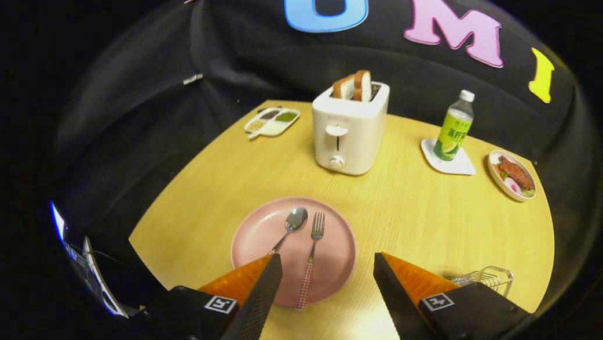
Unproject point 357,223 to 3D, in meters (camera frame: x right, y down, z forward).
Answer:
(0.092, 0.104, 0.299)

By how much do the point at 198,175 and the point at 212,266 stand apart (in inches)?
11.73

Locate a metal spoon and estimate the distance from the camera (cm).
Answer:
(293, 221), 30.9 cm

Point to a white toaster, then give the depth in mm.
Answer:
(350, 132), 321 mm

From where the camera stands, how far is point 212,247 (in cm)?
29.8

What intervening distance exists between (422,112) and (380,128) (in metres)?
0.35

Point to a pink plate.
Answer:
[256, 238]

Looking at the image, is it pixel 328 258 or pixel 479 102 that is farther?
pixel 479 102

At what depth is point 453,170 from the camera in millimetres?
342

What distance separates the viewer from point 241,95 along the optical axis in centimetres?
88.7

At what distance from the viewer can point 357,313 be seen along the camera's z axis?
0.592 ft

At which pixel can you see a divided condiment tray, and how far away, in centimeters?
(271, 121), 61.7 centimeters

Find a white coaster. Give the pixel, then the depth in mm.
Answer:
(464,166), 341 mm

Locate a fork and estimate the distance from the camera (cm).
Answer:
(312, 256), 25.7 cm

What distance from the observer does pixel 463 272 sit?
17.5cm

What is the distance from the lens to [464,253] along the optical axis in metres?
0.20

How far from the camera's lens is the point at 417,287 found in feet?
0.23

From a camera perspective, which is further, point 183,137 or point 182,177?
point 183,137

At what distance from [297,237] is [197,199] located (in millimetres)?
273

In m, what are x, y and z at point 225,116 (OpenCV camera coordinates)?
(-0.436, -0.346, 0.971)

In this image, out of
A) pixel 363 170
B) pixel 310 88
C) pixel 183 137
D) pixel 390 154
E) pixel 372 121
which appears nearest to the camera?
pixel 372 121

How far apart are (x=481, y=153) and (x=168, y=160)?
1.31 m

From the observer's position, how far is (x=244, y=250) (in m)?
0.28
